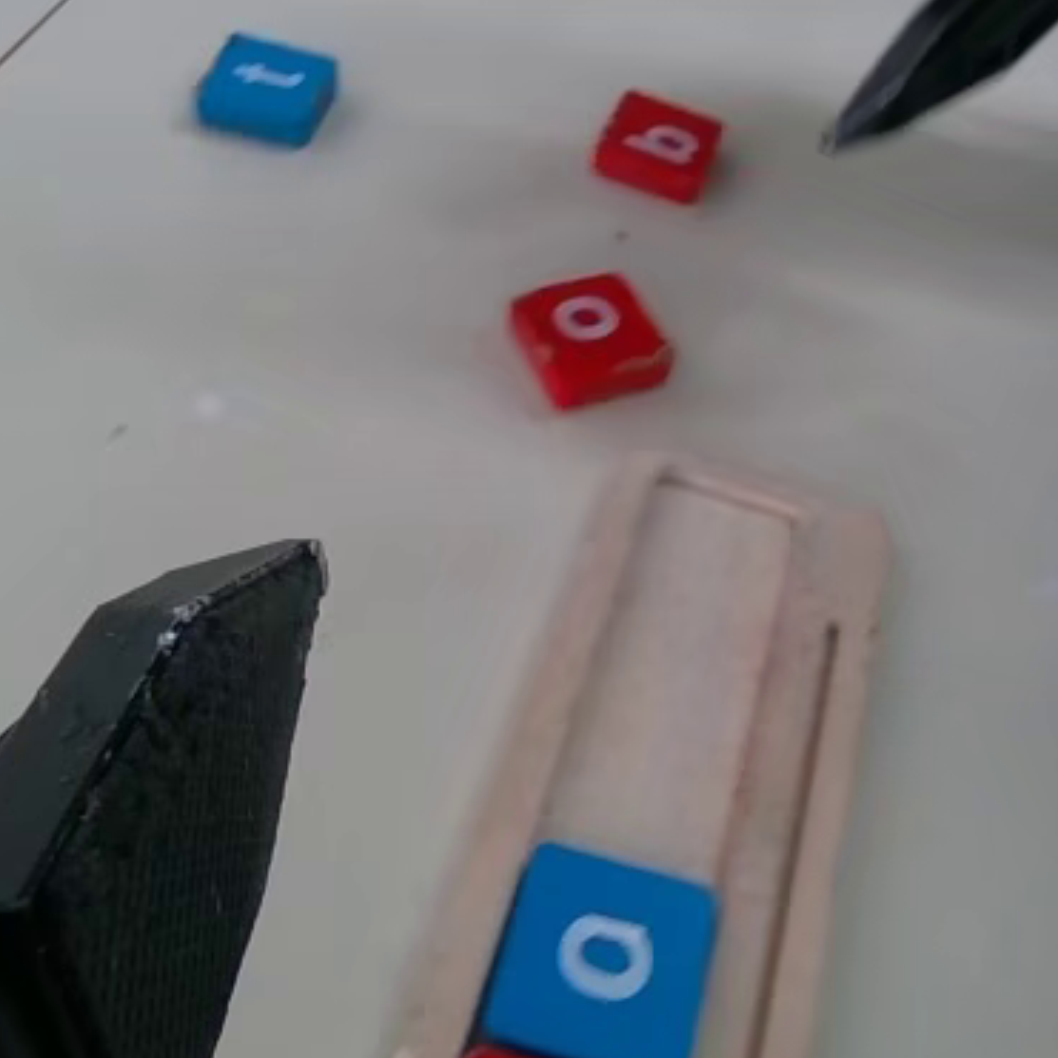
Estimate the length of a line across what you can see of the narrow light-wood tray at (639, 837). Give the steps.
Real size ≈ 5.8 cm
Edges: (481, 812), (830, 868)
Apparent size = sqrt((830 - 481)^2 + (868 - 812)^2) = 353 px
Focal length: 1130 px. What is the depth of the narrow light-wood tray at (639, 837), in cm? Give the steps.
Distance from the camera = focal length * real size / apparent size = 1130 * 5.8 / 353 = 18.6 cm
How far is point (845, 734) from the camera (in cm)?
20.1
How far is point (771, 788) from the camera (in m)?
0.191
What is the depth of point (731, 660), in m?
0.206
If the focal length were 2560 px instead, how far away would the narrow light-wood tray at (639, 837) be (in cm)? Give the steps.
Distance from the camera = focal length * real size / apparent size = 2560 * 5.8 / 353 = 42.1 cm
